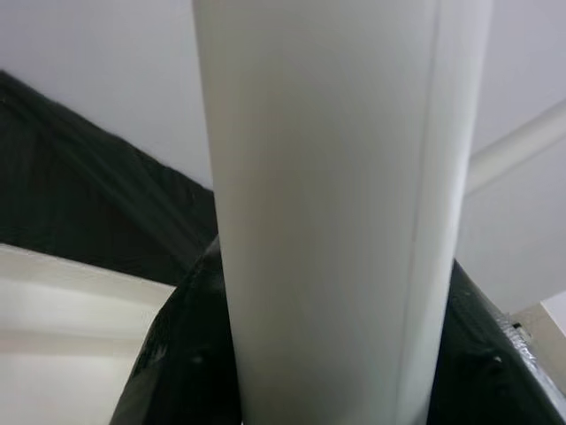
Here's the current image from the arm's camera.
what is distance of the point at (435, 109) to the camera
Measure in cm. 5.2 centimeters
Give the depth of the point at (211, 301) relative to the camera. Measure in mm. 62 millimeters
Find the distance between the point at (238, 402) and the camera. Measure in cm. 6.2 centimeters
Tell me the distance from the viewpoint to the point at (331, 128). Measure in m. 0.052 meters
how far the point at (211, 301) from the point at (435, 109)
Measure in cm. 4.7 centimeters
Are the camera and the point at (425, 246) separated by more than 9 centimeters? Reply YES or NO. NO
